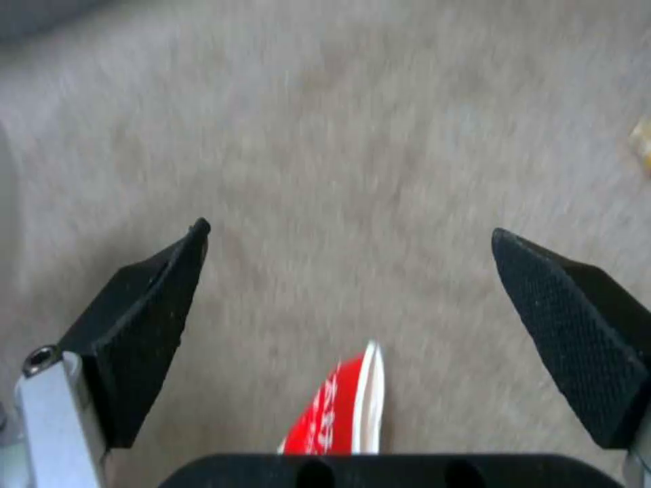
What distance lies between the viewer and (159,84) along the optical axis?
37.2cm

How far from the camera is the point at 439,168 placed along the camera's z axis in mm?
314

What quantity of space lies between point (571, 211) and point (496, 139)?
0.265 feet

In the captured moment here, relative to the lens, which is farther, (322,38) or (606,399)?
(322,38)

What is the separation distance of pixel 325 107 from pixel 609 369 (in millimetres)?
308

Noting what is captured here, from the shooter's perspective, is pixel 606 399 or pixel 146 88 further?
pixel 146 88

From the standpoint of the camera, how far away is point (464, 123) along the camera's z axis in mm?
329

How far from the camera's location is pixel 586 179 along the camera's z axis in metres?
0.296

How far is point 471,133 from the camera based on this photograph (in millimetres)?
323

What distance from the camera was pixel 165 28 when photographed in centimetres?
40.7

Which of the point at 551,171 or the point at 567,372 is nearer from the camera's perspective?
the point at 567,372

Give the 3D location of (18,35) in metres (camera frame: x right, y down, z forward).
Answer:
(-0.395, -0.205, 0.422)

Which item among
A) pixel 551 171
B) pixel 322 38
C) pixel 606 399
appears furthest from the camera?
pixel 322 38

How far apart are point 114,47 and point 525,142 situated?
46.9 cm

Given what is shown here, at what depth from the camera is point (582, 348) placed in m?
0.080

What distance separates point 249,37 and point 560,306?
15.61 inches

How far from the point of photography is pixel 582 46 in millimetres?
363

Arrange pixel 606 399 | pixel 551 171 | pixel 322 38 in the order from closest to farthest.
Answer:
pixel 606 399, pixel 551 171, pixel 322 38

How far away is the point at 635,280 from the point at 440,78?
0.720 ft

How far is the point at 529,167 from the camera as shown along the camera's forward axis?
11.98 inches

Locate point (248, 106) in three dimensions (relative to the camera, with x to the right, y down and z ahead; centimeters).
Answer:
(-8.2, -11.3, 35.2)

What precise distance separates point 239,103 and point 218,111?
22mm

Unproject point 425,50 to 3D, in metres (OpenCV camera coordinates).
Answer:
(0.113, -0.167, 0.371)
